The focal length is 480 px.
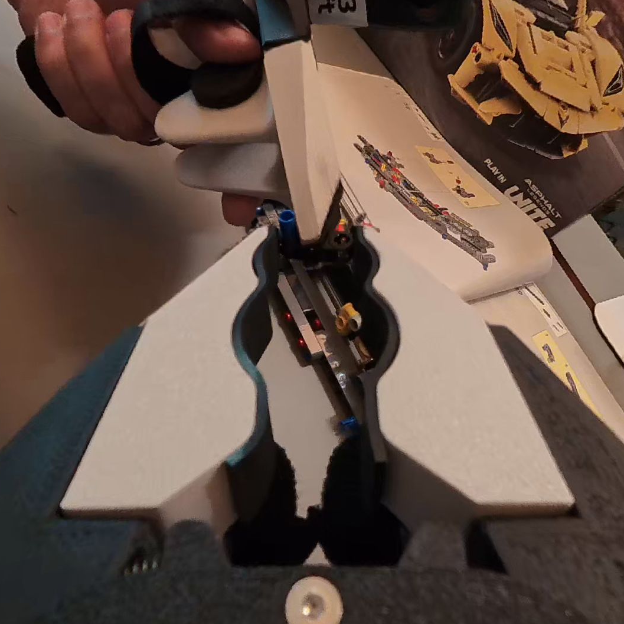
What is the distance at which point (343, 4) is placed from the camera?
22.4 cm

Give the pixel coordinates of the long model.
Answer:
(322,319)

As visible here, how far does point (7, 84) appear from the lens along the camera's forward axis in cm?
24.6

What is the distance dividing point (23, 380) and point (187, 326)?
12.6cm

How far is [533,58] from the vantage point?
1.355 feet

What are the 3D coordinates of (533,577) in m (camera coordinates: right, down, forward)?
(0.026, 0.031, 0.057)

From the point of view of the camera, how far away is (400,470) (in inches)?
2.77

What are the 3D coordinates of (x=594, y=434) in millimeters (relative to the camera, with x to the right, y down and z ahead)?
(43, 18, 73)

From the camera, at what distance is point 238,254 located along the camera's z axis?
0.381ft

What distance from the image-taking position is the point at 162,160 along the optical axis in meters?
0.276

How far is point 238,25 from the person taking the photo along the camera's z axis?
154 mm

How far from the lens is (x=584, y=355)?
0.410m
